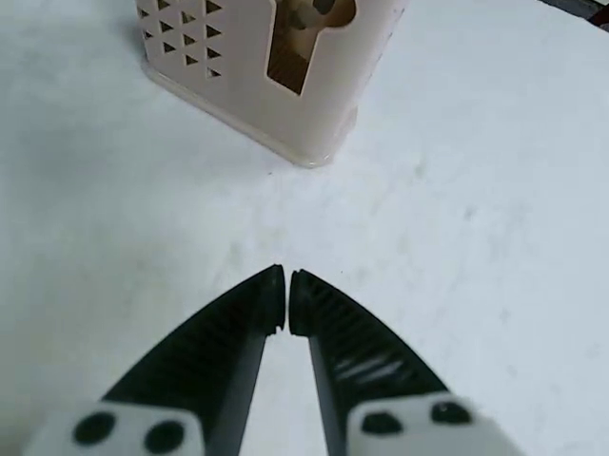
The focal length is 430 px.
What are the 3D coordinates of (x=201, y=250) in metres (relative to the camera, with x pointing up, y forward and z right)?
(-0.017, 0.252, -0.057)

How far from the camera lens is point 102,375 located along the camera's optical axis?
0.700 feet

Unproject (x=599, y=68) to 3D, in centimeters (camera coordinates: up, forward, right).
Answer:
(14.7, 41.5, 28.9)

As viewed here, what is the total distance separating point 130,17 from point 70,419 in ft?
1.05

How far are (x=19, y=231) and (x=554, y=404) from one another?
1.052ft

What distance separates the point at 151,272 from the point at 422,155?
0.677 ft

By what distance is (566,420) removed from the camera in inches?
9.97

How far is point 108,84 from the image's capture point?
29.0 cm

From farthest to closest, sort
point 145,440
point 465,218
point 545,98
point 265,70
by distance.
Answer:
1. point 545,98
2. point 465,218
3. point 265,70
4. point 145,440

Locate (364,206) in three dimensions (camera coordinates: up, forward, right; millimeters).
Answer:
(10, 290, 44)

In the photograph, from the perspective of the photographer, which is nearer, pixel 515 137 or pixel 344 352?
pixel 344 352

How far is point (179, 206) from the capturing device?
0.26 m

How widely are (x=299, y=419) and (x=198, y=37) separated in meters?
0.22

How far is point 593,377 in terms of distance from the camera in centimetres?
26.9

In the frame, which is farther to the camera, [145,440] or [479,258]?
[479,258]

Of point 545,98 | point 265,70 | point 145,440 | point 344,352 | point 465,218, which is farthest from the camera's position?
point 545,98

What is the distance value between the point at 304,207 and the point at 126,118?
130 millimetres

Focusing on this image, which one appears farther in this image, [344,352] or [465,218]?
[465,218]

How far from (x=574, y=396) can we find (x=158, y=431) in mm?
276

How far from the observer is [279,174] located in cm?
28.6

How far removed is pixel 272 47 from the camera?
0.751ft

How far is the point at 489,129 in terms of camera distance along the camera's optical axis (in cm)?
34.7

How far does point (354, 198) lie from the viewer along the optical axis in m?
0.29
